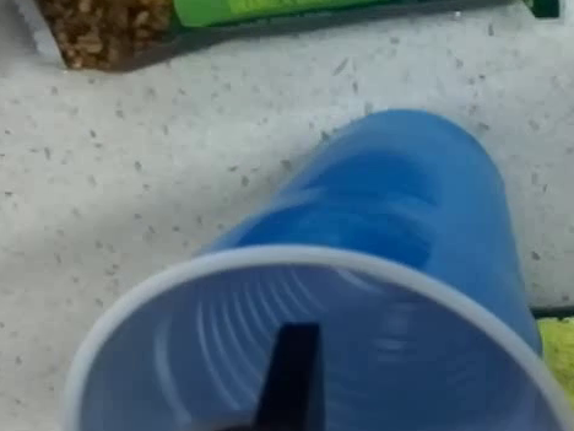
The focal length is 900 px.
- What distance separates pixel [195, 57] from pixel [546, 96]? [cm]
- 9.5 cm.
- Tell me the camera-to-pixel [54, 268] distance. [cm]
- 29.2 cm.
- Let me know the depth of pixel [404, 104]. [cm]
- 24.3 cm.
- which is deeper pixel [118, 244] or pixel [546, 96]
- Pixel [118, 244].
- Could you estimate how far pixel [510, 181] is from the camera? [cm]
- 24.5 cm.
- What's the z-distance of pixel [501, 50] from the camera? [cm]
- 23.1 cm.
